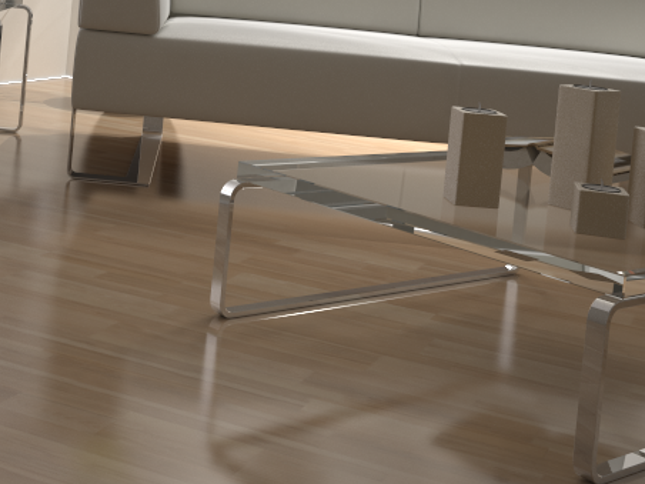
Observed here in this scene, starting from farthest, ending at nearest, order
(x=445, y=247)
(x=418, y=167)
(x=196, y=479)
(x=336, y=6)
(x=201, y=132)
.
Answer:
(x=201, y=132) → (x=336, y=6) → (x=445, y=247) → (x=418, y=167) → (x=196, y=479)

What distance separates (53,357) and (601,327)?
2.42 ft

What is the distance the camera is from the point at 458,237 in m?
1.74

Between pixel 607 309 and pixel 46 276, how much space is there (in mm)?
1011

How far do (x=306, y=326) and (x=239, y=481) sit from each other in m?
0.62

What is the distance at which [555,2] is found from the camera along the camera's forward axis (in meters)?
3.49

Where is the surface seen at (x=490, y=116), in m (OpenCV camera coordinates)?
(0.24, -0.18, 1.85)

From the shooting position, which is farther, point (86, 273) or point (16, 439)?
point (86, 273)

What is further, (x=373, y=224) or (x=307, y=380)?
(x=373, y=224)

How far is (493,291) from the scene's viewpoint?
8.03 feet

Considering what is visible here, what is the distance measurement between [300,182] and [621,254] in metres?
0.50

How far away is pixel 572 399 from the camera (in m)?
1.91

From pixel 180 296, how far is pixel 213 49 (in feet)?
2.78

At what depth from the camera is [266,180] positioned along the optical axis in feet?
6.55

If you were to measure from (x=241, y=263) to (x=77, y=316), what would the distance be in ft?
1.64

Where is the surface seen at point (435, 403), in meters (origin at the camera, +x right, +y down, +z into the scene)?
(0.15, 0.21, 1.82)

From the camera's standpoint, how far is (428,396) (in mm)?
1843

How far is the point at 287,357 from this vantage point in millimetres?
1924

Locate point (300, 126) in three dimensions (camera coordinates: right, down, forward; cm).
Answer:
(-5, -26, 289)

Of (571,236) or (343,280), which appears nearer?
(571,236)

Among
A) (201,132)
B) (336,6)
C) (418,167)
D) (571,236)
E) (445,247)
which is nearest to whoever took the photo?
(571,236)

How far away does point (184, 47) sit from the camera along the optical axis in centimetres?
282

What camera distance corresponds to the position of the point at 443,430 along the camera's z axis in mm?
1724
